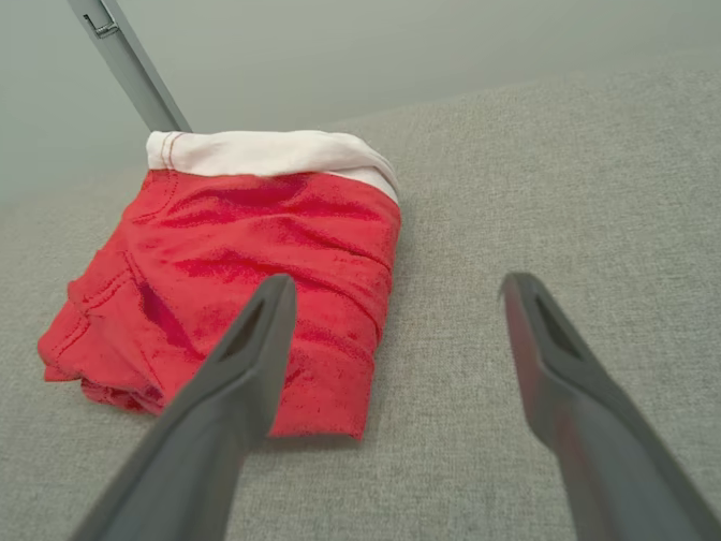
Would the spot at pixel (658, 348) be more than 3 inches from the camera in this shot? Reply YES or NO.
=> YES
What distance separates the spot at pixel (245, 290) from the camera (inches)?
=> It's roughly 8.1 inches from the lens.
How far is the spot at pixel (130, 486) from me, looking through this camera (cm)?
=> I'd estimate 6.5 centimetres.
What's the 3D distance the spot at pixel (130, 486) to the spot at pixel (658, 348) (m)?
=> It comes to 0.174 metres.
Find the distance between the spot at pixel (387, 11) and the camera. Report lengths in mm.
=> It's about 607 millimetres away.
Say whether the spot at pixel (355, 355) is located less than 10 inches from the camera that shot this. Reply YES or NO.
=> YES
